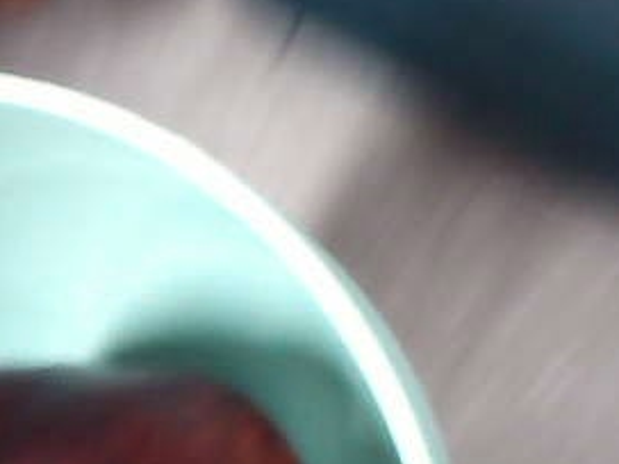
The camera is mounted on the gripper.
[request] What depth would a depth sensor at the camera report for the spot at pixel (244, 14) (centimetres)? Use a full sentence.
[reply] The z-distance from the camera to the spot at pixel (244, 14) is 24.6 centimetres.
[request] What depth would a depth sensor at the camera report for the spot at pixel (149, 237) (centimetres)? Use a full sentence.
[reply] The z-distance from the camera to the spot at pixel (149, 237) is 13.7 centimetres.
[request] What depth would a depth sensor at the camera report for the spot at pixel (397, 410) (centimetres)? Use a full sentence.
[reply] The z-distance from the camera to the spot at pixel (397, 410) is 9.4 centimetres.
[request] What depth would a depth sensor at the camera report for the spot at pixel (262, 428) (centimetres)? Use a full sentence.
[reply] The z-distance from the camera to the spot at pixel (262, 428) is 12.8 centimetres.
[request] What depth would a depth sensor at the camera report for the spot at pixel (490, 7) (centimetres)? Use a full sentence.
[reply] The z-distance from the camera to the spot at pixel (490, 7) is 21.9 centimetres.
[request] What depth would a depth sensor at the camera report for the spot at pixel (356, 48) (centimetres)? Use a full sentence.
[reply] The z-distance from the camera to the spot at pixel (356, 48) is 23.2 centimetres.
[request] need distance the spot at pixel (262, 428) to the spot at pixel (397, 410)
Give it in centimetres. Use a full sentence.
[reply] Measured point to point, the spot at pixel (262, 428) and the spot at pixel (397, 410) are 3.8 centimetres apart.
